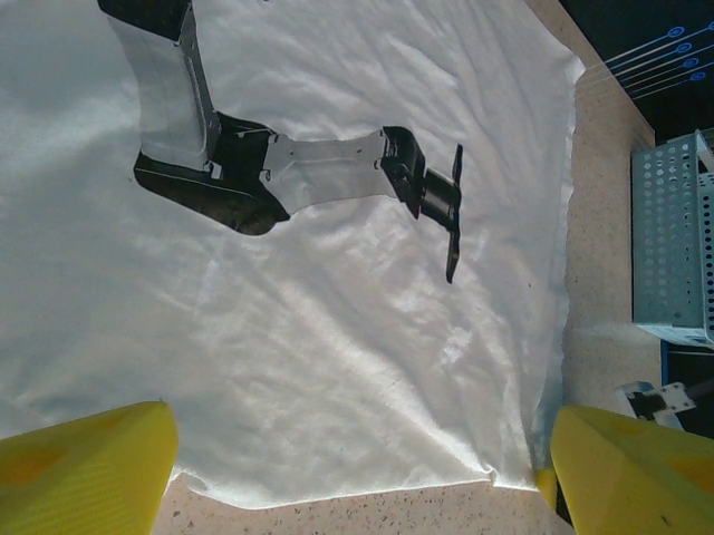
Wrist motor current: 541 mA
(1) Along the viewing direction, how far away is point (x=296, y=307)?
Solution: 245 millimetres
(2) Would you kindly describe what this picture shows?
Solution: A black and grey jointed robot arm is seen over a wrinkled white cloth on a speckled surface, with yellow gripper fingers in the lower corners and a grey-blue perforated basket on the right.
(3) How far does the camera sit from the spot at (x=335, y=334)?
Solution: 261 millimetres
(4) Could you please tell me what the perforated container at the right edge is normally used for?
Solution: Holding or storing items
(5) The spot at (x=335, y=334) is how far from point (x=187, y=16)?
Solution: 189 millimetres
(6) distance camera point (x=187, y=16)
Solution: 219 millimetres
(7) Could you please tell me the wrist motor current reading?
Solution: 541 mA
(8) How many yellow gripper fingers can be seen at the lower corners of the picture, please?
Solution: Two
